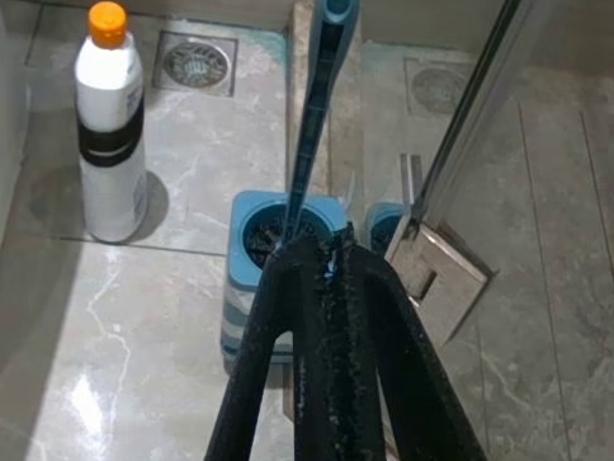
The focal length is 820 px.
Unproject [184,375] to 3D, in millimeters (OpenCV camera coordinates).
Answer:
(-122, 144, 798)

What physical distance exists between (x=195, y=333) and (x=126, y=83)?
26.1 cm

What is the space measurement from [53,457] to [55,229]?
0.825ft

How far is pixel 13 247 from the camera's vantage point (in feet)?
2.75

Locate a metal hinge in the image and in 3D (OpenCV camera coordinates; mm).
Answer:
(440,280), at (87, 33, 544)

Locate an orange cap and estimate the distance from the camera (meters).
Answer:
[108, 24], 0.675 meters

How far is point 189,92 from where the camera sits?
1.00 metres

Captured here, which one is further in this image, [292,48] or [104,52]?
[292,48]

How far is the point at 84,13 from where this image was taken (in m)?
1.04

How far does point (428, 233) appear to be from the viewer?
53.1 cm

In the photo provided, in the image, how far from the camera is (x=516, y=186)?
487mm

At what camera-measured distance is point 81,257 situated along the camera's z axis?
847 millimetres

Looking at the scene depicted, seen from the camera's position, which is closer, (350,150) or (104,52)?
(104,52)

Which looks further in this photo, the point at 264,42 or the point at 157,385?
the point at 264,42

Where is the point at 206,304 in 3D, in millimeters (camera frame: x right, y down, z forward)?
(-105, 77, 841)

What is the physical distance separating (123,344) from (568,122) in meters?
0.51

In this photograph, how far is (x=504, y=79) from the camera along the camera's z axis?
0.44 meters

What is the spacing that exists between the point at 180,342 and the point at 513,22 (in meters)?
0.51

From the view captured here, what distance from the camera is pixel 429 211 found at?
1.714 feet
